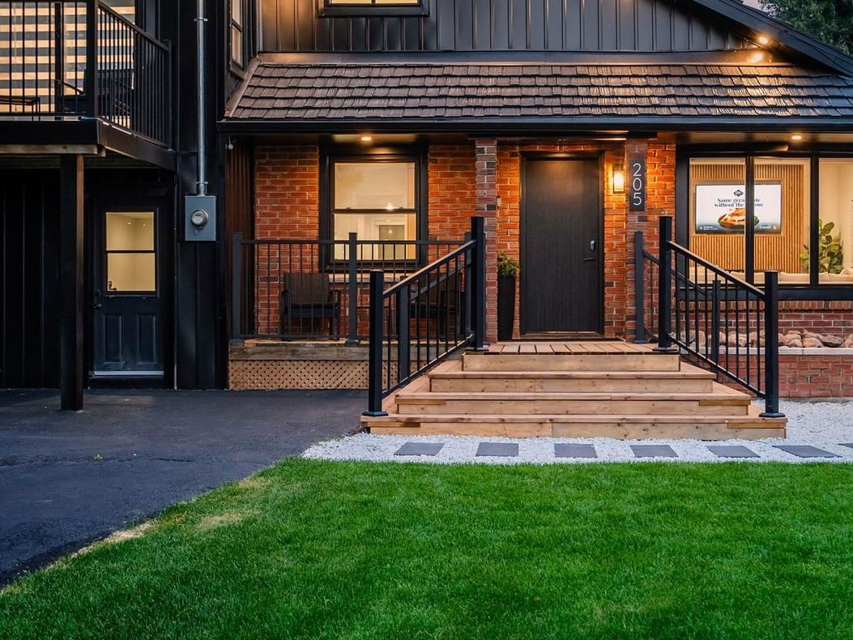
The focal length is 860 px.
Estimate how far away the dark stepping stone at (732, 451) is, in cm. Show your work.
Edge pixels: (706, 447), (758, 457)
Real span: about 38.9 cm
Span in the image = sqrt((758 - 706)^2 + (457 - 447)^2) = 53 px
Distance from the camera = focal length * real span / span in the image = 860 * 38.9 / 53 = 631.2 cm
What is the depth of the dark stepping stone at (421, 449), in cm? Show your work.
Edge pixels: (397, 449), (440, 450)
Real span: about 31.7 cm
Span in the image = sqrt((440 - 397)^2 + (450 - 449)^2) = 43 px
Distance from the camera = focal length * real span / span in the image = 860 * 31.7 / 43 = 634.0 cm
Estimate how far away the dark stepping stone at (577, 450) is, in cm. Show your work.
Edge pixels: (554, 450), (596, 451)
Real span: about 30.8 cm
Span in the image = sqrt((596 - 554)^2 + (451 - 450)^2) = 42 px
Distance from the camera = focal length * real span / span in the image = 860 * 30.8 / 42 = 630.7 cm
